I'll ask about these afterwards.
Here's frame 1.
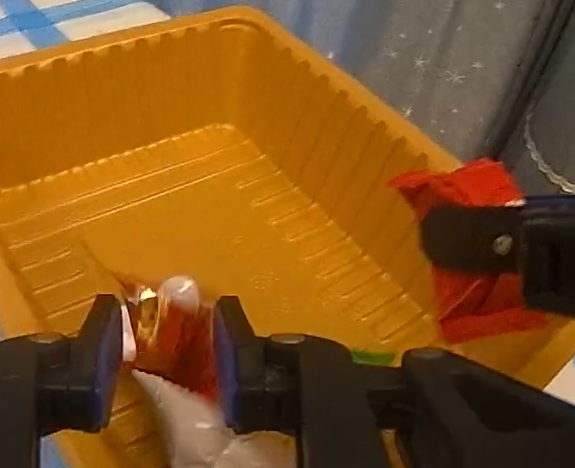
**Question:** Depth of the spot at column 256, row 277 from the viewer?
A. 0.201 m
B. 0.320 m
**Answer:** B. 0.320 m

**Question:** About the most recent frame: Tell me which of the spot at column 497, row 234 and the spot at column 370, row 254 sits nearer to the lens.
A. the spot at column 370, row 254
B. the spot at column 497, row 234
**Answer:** B. the spot at column 497, row 234

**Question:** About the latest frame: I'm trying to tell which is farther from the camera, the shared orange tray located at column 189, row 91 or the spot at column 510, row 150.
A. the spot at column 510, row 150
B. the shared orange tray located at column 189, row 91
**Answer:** A. the spot at column 510, row 150

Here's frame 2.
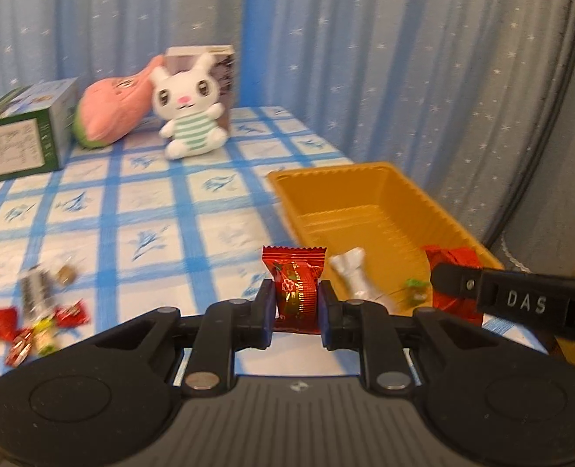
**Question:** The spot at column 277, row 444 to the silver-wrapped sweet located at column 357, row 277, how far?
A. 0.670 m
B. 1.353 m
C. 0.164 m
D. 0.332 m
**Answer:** D. 0.332 m

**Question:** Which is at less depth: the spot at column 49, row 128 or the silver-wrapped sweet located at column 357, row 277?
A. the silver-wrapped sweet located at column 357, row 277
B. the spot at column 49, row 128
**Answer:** A. the silver-wrapped sweet located at column 357, row 277

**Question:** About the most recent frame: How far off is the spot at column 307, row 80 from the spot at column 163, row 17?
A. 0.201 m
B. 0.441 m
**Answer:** B. 0.441 m

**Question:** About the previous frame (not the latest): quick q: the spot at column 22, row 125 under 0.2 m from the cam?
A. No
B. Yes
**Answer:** A. No

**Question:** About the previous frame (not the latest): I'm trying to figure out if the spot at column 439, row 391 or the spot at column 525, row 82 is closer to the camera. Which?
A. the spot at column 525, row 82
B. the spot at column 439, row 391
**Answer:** B. the spot at column 439, row 391

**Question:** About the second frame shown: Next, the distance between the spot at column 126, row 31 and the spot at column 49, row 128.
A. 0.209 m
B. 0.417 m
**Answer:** B. 0.417 m

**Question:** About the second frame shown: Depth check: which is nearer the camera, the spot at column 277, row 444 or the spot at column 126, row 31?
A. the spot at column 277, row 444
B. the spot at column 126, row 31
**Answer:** A. the spot at column 277, row 444

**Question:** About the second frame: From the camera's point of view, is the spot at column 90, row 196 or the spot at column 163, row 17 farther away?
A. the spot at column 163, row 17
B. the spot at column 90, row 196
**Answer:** A. the spot at column 163, row 17

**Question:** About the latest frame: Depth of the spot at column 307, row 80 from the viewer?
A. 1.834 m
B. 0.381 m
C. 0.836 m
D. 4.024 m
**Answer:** C. 0.836 m

